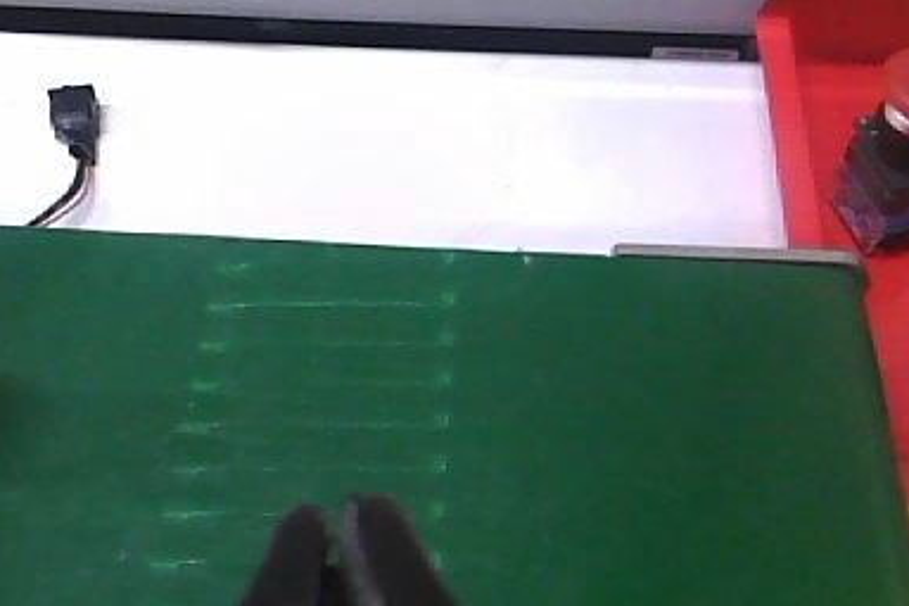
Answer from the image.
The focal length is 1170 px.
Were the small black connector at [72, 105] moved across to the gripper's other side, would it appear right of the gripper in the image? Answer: yes
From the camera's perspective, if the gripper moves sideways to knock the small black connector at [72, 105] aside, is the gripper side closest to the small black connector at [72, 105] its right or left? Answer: left
